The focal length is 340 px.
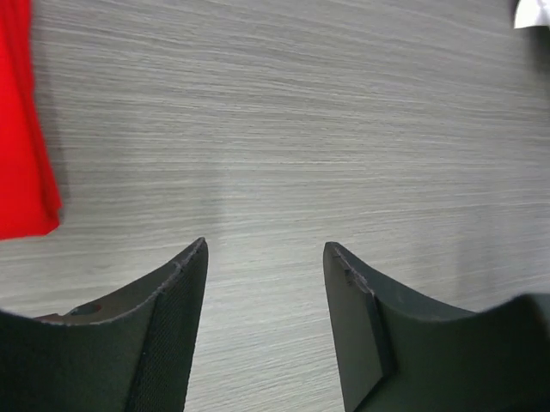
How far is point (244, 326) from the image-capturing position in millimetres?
299

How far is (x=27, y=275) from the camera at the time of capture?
235mm

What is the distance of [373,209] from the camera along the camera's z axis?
0.35 meters

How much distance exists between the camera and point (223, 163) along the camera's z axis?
28.8 centimetres

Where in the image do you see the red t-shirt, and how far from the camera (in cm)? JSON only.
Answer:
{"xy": [21, 129], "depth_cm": 23.0}

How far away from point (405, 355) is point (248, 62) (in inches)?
11.14

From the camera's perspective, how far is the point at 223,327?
291mm

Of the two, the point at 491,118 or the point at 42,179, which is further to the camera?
the point at 491,118

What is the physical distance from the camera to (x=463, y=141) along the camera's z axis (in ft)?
1.32

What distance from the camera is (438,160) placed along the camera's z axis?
0.39 meters

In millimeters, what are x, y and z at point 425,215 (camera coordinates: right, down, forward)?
(170, 8, 382)

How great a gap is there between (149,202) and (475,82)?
40.1 cm

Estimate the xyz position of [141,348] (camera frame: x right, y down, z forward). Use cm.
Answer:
(-2.9, 3.0, 7.2)

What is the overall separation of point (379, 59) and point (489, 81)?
174 mm

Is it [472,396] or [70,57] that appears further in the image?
[70,57]

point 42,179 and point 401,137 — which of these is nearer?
point 42,179

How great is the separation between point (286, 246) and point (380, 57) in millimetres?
220

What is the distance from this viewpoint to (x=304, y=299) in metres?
0.32
